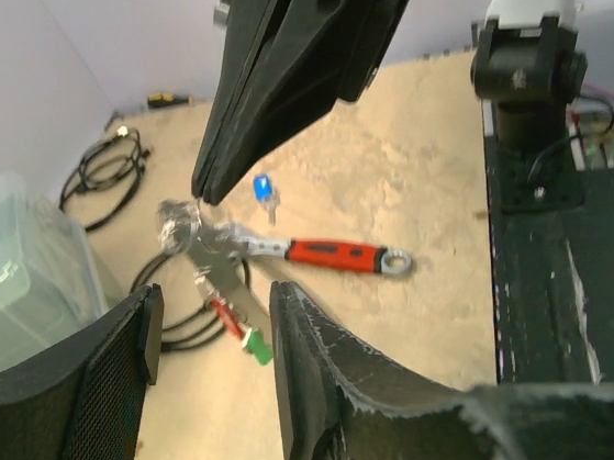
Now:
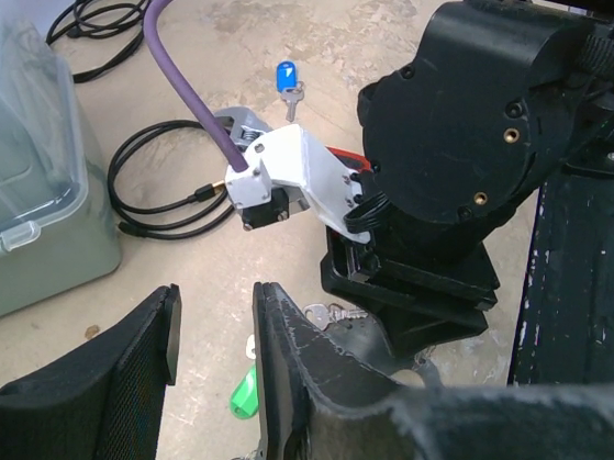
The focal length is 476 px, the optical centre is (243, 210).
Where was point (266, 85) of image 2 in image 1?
[247, 197]
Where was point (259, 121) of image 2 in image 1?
[247, 229]
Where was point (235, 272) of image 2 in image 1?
[250, 366]
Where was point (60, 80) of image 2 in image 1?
[76, 236]
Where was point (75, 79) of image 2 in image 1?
[87, 231]
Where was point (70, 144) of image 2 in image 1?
[92, 287]
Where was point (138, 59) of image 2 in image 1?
[138, 200]
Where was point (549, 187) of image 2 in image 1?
[496, 230]
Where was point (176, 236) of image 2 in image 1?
[194, 346]
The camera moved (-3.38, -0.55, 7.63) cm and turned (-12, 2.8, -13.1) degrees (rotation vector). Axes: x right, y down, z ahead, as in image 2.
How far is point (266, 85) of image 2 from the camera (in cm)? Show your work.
In image 1: (247, 197)
Lens distortion: small
Corrected for the turn = (247, 197) rotated by (12, -2.8, 13.1) degrees = (238, 95)
Disparity in x = 238 - 266 = -28 px
Pixels from centre = 238 - 243 = -5 px
Depth = (focal length · move right - pixels from centre · move ahead) / disparity = (476 · (-3.38) - (-5) · 7.63) / (-28) = (-1608.88 - (-38.15)) / (-28) = -1570.73 / (-28) = 56.1 cm
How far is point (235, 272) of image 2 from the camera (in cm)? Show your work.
In image 1: (250, 366)
Lens distortion: small
Corrected for the turn = (250, 366) rotated by (12, -2.8, 13.1) degrees = (204, 257)
Disparity in x = 204 - 235 = -31 px
Pixels from centre = 204 - 243 = -39 px
Depth = (focal length · move right - pixels from centre · move ahead) / disparity = (476 · (-3.38) - (-39) · 7.63) / (-31) = (-1608.88 - (-297.57)) / (-31) = -1311.31 / (-31) = 42.3 cm
